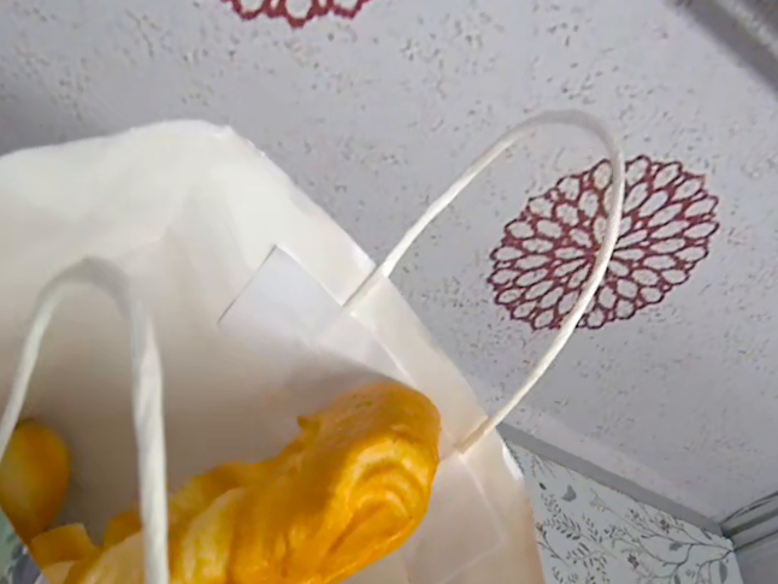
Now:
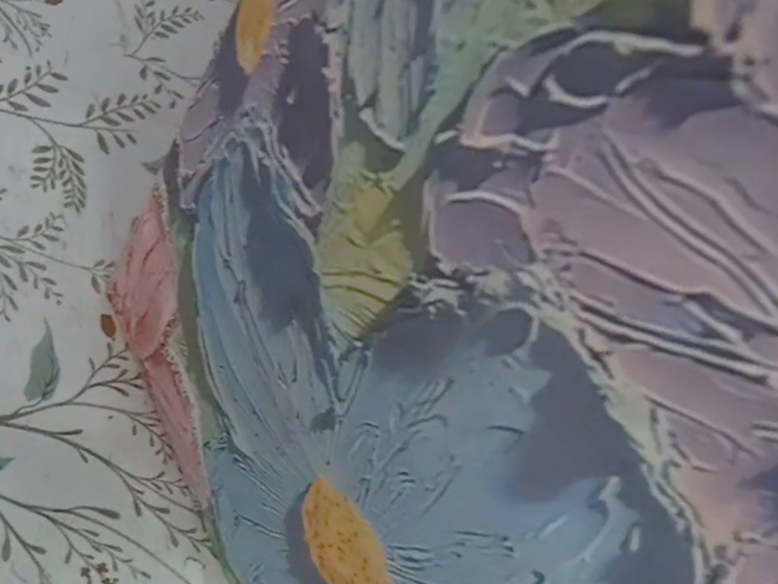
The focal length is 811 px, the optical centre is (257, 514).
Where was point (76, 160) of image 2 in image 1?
out of view
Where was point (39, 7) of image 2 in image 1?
out of view
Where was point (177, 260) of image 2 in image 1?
out of view
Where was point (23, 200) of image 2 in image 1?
out of view
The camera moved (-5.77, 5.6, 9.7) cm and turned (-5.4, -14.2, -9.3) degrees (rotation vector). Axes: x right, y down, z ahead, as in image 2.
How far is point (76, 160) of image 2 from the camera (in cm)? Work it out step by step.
In image 1: out of view, so can't triangulate
Estimated depth ≈ 34.6 cm
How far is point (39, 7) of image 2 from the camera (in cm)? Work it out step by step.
In image 1: out of view, so can't triangulate
Estimated depth ≈ 36.0 cm
